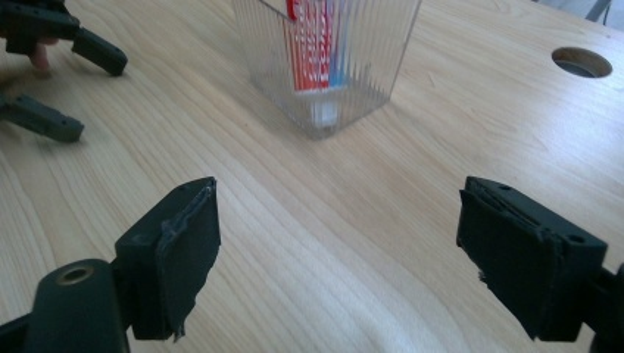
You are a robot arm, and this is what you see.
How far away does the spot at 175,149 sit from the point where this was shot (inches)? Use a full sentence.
The range from the camera to the spot at 175,149 is 9.3in.
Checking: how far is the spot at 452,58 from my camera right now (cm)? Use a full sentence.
The spot at 452,58 lies at roughly 30.3cm from the camera.
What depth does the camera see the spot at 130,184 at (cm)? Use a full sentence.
Relative to the camera, the spot at 130,184 sits at a depth of 21.9cm.
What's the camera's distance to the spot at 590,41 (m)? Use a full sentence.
The spot at 590,41 lies at roughly 0.318m from the camera.
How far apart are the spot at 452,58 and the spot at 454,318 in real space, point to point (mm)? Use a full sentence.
The estimated distance from the spot at 454,318 to the spot at 452,58 is 239mm.
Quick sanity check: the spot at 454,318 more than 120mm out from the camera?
yes
